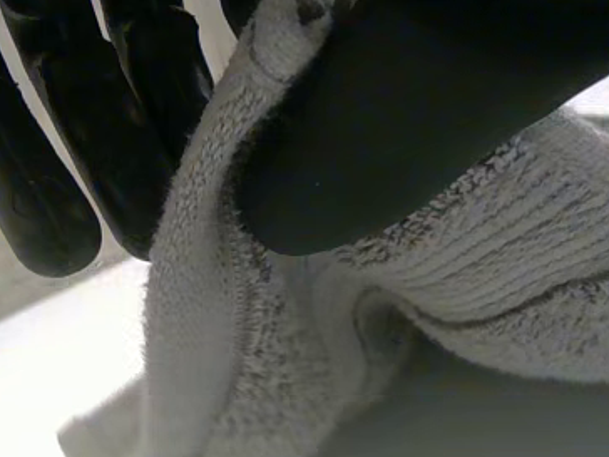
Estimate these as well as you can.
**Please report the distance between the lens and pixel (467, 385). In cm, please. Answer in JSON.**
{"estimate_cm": 35.8}

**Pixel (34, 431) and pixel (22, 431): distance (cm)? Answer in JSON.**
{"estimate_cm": 1.3}

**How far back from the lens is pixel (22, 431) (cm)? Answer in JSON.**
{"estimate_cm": 44.7}

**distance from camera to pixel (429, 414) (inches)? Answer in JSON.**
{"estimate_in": 13.6}

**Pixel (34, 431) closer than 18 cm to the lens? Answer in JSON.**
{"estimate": false}

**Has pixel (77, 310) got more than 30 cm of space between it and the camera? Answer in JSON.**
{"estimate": true}

